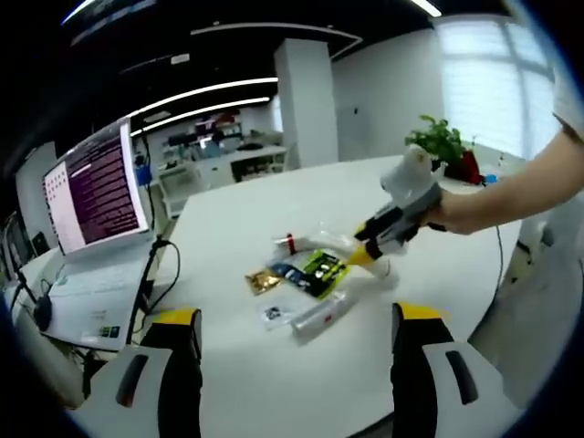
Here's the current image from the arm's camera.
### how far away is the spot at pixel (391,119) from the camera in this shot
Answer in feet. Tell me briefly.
Somewhere near 8 ft.

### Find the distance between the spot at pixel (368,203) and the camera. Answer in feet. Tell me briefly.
The depth is 2 ft.

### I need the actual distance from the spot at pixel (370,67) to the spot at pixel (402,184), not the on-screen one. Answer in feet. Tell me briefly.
Just about 12 ft.

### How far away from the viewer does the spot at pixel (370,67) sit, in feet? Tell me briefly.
8 ft, roughly.

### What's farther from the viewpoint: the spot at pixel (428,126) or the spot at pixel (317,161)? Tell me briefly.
It would be the spot at pixel (317,161).

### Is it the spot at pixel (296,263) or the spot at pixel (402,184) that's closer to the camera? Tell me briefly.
That's the spot at pixel (402,184).

